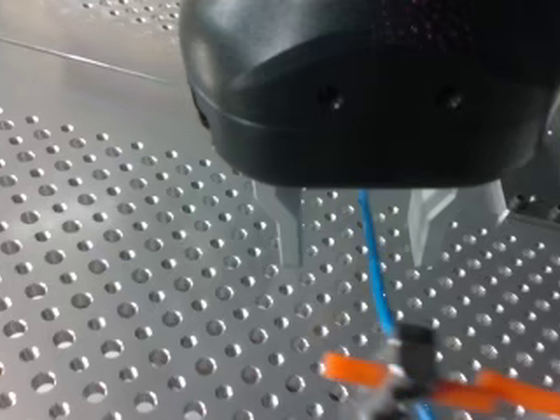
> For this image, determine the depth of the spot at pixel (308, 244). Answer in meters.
~0.295 metres.
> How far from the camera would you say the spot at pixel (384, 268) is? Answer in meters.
~0.296 metres.
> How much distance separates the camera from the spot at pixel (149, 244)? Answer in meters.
~0.278 metres.
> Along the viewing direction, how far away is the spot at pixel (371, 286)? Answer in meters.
~0.283 metres.
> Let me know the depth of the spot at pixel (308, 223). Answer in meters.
~0.308 metres.
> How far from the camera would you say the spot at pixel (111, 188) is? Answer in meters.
~0.297 metres.
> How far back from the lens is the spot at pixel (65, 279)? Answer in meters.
~0.255 metres.
